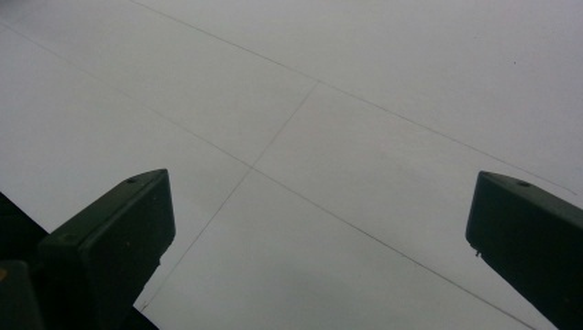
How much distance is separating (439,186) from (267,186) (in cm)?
11.5

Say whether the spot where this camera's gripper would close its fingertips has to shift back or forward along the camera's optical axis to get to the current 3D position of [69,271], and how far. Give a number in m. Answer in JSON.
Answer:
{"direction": "back", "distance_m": 0.057}

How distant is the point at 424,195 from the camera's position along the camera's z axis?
195mm

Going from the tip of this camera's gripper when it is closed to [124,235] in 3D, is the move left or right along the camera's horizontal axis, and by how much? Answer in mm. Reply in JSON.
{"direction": "left", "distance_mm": 47}

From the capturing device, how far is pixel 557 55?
0.243 metres

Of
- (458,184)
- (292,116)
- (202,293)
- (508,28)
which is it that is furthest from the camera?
(508,28)

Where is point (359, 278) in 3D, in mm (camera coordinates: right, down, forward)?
(40, 67, 174)

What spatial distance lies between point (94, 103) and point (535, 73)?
1.178ft

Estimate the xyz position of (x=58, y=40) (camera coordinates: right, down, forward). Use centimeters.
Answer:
(-22.3, -11.9, 28.5)

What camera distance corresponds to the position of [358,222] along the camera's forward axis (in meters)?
0.190

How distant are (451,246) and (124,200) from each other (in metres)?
0.179

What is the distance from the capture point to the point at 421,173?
0.202 m

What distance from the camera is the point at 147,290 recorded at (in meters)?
0.178

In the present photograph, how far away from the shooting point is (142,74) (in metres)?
0.259

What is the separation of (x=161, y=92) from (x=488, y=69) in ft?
0.883

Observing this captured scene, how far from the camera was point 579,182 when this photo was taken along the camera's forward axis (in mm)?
193

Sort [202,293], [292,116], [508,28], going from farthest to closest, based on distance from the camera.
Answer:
1. [508,28]
2. [292,116]
3. [202,293]

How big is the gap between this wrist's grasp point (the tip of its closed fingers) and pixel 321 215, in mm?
86

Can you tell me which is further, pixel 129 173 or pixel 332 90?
pixel 332 90

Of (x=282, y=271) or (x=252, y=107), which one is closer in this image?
(x=282, y=271)

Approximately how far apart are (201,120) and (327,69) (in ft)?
0.367

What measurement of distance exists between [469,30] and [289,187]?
0.709ft

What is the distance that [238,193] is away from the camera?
20.3 centimetres

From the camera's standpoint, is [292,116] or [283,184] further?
[292,116]

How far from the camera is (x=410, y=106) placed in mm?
228

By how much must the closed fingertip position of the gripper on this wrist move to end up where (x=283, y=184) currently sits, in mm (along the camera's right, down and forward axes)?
(-14, 7, 92)

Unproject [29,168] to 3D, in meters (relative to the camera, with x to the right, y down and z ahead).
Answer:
(-0.195, 0.003, 0.221)
